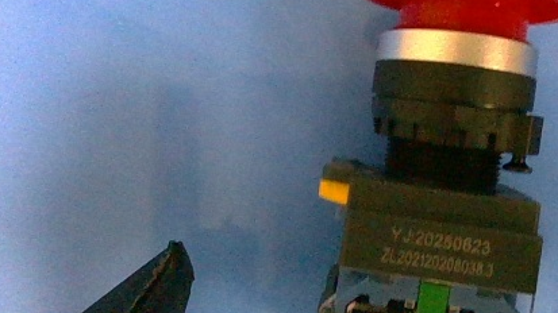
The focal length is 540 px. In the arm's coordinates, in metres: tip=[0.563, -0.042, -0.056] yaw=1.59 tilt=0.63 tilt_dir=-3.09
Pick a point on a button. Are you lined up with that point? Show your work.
Button: at (441, 213)
Where the gripper would land if it went straight down: (399, 252)
Error right in the picture ~ 0.005 m
Error up in the picture ~ 0.008 m
Picture right, in the arm's axes = (cos(yaw), sin(yaw)) = (cos(1.59), sin(1.59)) = (-0.019, 1.000)
Picture up, in the arm's axes = (-sin(yaw), cos(yaw)) = (-1.000, -0.019)
Move = error right * picture right + error up * picture up = 0.005 * (-0.019, 1.000) + 0.008 * (-1.000, -0.019) = (-0.008, 0.005) m
Target = tip + move = (0.563, -0.042) + (-0.008, 0.005) = (0.555, -0.037) m
Length of the move = sqrt((-0.008)**2 + 0.005**2) = 0.009 m
Lined up (within 0.02 m)? 0.009 < 0.02, so yes
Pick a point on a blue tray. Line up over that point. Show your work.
Blue tray: at (124, 77)
Where the gripper would land if it went straight down: (399, 252)
Error right in the picture ~ -0.062 m
Error up in the picture ~ 0.035 m
Picture right, in the arm's axes = (cos(yaw), sin(yaw)) = (cos(1.59), sin(1.59)) = (-0.019, 1.000)
Picture up, in the arm's axes = (-sin(yaw), cos(yaw)) = (-1.000, -0.019)
Move = error right * picture right + error up * picture up = -0.062 * (-0.019, 1.000) + 0.035 * (-1.000, -0.019) = (-0.034, -0.063) m
Target = tip + move = (0.563, -0.042) + (-0.034, -0.063) = (0.529, -0.105) m
Length of the move = sqrt((-0.034)**2 + (-0.063)**2) = 0.072 m
Lined up before the move (within 0.02 m)? 0.072 >= 0.02, so no
